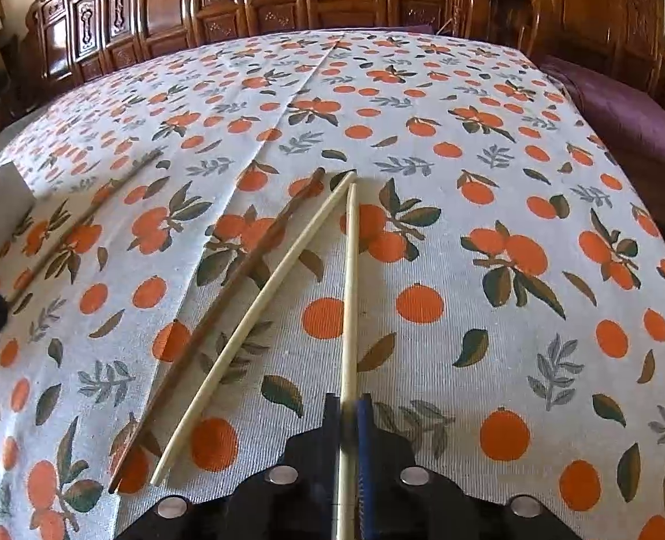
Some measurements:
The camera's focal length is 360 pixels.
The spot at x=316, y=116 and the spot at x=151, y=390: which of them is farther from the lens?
the spot at x=316, y=116

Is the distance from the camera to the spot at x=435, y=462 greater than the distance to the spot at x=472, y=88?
no

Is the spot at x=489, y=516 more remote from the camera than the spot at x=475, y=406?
no

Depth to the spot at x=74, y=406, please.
about 13.0 cm

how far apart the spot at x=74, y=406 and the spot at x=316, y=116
about 26.6 cm

